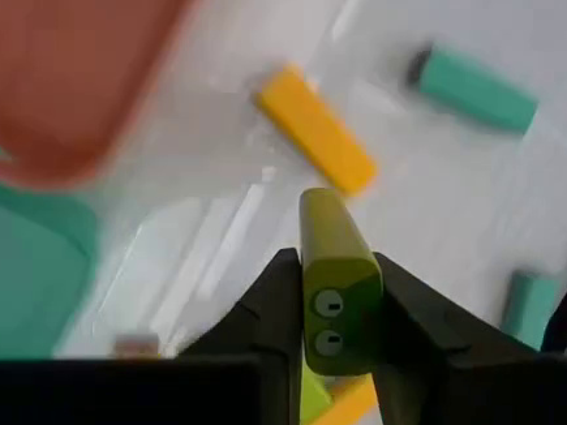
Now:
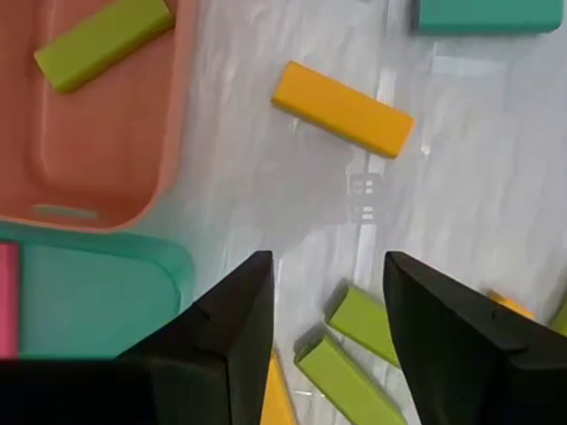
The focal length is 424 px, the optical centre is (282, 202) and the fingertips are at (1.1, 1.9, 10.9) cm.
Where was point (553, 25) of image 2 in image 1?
[520, 133]
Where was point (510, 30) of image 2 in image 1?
[487, 118]
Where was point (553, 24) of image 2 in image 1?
[521, 127]
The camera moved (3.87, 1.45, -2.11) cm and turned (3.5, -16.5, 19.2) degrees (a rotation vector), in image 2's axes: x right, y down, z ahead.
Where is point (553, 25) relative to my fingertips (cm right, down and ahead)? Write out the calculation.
In image 1: (520, 133)
Lens distortion: small
Corrected for the turn = (520, 133) rotated by (-3.5, 16.5, -19.2) degrees = (665, 33)
Disparity in x = 665 - 553 = 112 px
Pixels from centre = 665 - 282 = 383 px
Depth = (focal length · move right - pixels from centre · move ahead) / disparity = (424 · 3.87 - 383 · (-2.11)) / 112 = (1640.88 - (-808.13)) / 112 = 2449.01 / 112 = 21.9 cm
Right of the camera ≈ 14.2 cm
Down from the camera ≈ -9.3 cm
From the fingertips = (right, down, depth) - fingertips = (14.2, -9.3, 21.9) - (1.1, 1.9, 10.9) = (13.1, -11.2, 11.0) cm
Would the fingertips close on that exact spot? no
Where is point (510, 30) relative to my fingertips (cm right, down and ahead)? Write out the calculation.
In image 1: (487, 118)
Lens distortion: small
Corrected for the turn = (487, 118) rotated by (-3.5, 16.5, -19.2) degrees = (613, 34)
Disparity in x = 613 - 510 = 103 px
Pixels from centre = 613 - 282 = 331 px
Depth = (focal length · move right - pixels from centre · move ahead) / disparity = (424 · 3.87 - 331 · (-2.11)) / 103 = (1640.88 - (-698.41)) / 103 = 2339.29 / 103 = 22.7 cm
Right of the camera = (x - centre x) · depth / focal length = (510 - 282) · 22.7 / 424 = 12.2 cm
Down from the camera = (y - centre y) · depth / focal length = (30 - 202) · 22.7 / 424 = -9.2 cm
From the fingertips = (right, down, depth) - fingertips = (12.2, -9.2, 22.7) - (1.1, 1.9, 10.9) = (11.1, -11.1, 11.8) cm
Would the fingertips close on that exact spot? no
